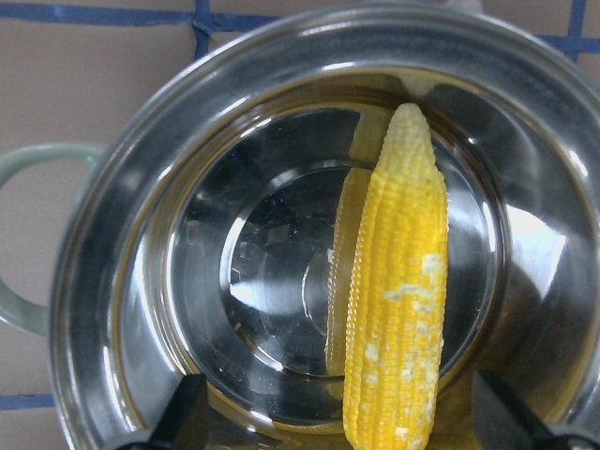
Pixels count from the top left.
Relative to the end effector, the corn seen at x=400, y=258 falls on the right.
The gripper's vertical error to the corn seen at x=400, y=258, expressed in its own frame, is 3.6 cm up.
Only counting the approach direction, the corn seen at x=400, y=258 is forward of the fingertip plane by 5.8 cm.
